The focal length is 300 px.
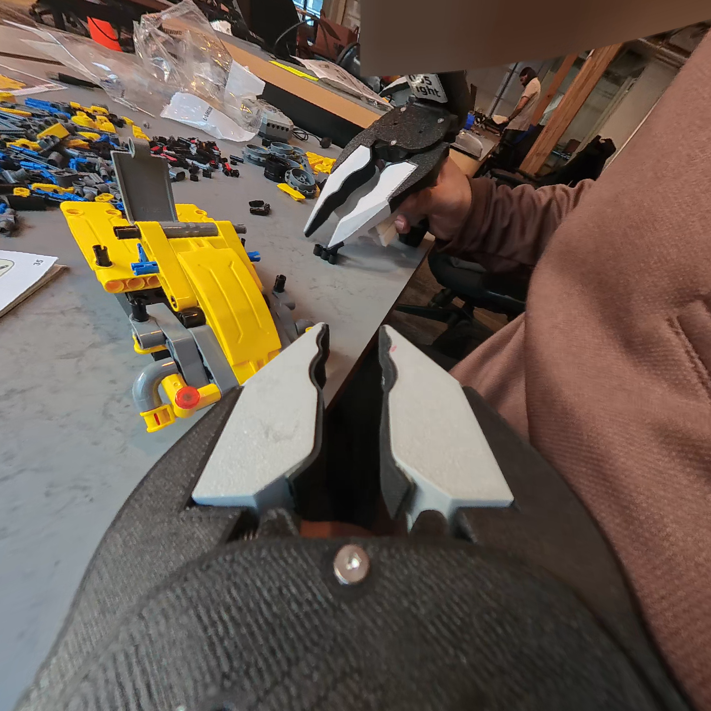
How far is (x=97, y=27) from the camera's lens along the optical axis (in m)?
2.27

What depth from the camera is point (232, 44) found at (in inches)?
24.53

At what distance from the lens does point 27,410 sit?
0.371 feet

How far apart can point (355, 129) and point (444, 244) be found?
0.46 m

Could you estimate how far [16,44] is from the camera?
0.42 meters

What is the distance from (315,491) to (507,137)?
5547 mm

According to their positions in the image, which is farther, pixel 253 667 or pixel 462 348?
pixel 462 348

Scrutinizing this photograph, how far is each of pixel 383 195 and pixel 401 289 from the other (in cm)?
8.1

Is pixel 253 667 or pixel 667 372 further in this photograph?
pixel 667 372

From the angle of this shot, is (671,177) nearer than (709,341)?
No

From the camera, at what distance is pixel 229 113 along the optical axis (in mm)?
443

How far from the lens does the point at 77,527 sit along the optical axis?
0.10m

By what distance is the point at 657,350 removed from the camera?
90 millimetres

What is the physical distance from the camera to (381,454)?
0.07 metres

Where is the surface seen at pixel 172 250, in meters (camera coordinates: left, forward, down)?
(0.076, 0.124, -0.043)

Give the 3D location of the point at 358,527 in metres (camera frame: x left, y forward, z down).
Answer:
(-0.001, 0.129, 0.074)

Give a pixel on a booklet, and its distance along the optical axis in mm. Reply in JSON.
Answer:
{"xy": [23, 277], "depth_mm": 150}

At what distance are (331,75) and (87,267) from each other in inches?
28.14
